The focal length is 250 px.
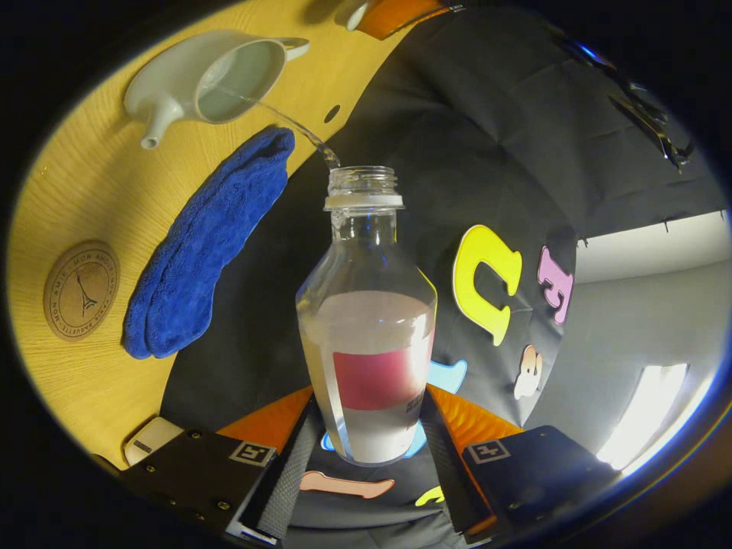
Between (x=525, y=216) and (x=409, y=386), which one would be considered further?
(x=525, y=216)

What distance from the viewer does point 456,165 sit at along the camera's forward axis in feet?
1.86

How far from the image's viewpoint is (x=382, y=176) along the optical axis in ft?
0.27

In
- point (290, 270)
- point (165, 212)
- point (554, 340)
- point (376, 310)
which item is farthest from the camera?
point (554, 340)

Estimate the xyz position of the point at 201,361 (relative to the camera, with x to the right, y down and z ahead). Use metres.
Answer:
(-0.310, 0.181, 0.358)

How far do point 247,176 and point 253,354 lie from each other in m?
0.34

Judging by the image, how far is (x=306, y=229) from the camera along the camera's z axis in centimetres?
47.1

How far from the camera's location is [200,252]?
0.23m

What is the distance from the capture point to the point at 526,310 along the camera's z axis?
28.71 inches

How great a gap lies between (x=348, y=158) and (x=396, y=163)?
123 mm

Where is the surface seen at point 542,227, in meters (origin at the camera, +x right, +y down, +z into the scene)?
(0.603, -0.187, 0.667)

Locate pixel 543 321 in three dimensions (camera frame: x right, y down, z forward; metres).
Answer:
(0.722, 0.211, 0.792)

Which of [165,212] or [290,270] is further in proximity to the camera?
[290,270]

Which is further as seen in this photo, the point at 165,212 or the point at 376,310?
the point at 165,212

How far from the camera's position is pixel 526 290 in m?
0.73

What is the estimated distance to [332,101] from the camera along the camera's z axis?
34.5 cm

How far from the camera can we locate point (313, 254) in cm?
46.7

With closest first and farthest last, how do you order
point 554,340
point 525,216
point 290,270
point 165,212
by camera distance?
point 165,212 < point 290,270 < point 525,216 < point 554,340

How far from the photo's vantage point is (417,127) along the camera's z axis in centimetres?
51.9

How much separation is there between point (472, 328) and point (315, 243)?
46.0cm

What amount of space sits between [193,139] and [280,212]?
12.93 inches

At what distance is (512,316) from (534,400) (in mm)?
537

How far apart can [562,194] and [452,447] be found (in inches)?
37.02
